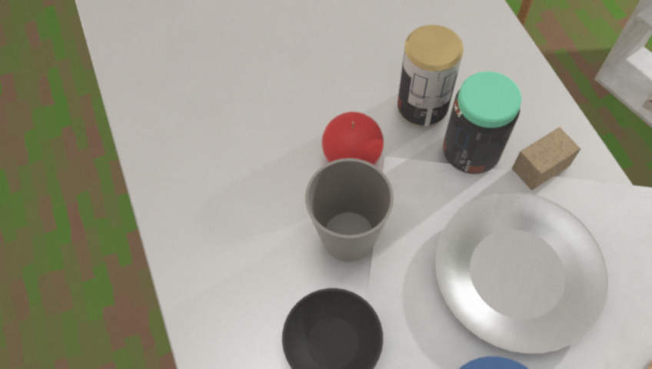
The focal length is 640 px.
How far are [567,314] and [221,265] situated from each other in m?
0.385

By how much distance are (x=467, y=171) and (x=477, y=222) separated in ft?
0.223

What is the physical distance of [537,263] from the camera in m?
0.716

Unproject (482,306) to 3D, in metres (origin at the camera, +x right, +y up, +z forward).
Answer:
(0.170, -0.133, 0.693)

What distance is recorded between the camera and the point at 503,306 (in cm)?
69.4

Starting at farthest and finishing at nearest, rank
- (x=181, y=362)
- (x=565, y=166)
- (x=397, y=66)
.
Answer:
1. (x=397, y=66)
2. (x=565, y=166)
3. (x=181, y=362)

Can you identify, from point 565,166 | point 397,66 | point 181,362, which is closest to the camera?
point 181,362

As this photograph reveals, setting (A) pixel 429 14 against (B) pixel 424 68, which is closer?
(B) pixel 424 68

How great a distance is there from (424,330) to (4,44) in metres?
1.882

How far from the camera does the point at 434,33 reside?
721mm

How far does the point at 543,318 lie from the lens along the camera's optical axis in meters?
0.685

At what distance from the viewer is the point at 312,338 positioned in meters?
0.684

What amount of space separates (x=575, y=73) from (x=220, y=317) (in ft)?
5.231

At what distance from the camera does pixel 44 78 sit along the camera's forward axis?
198.9 cm

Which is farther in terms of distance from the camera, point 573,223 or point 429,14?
point 429,14

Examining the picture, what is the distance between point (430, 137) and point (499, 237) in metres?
0.155

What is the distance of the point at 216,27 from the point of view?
0.891 metres

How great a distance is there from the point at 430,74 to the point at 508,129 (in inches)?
4.10

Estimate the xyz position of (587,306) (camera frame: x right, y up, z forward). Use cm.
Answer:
(28.0, -13.0, 68.0)

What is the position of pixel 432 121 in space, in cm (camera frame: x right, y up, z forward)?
(13.3, 7.8, 79.6)

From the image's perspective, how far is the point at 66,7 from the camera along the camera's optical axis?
212.0cm

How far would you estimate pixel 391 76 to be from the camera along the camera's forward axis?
2.771ft
